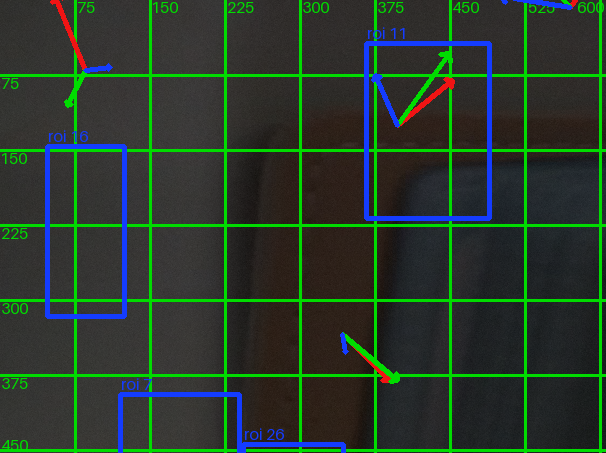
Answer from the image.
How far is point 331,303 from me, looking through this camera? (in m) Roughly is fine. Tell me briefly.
Roughly 0.08 metres from the viewpoint.

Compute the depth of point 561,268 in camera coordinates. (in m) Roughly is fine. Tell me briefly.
I'd say 0.09 metres.

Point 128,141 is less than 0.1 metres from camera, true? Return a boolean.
True

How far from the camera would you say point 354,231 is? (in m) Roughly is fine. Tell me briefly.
0.08 metres from the camera.

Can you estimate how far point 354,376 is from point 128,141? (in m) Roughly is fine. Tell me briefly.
Close to 0.03 metres.

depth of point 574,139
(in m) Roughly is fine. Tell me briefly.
The depth is 0.09 metres.

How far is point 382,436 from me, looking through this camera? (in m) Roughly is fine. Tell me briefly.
Looks like 0.09 metres.

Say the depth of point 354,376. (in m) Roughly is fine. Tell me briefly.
The camera is 0.08 metres from point 354,376.

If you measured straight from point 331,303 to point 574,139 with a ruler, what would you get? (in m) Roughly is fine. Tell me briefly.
They're about 0.03 metres apart.

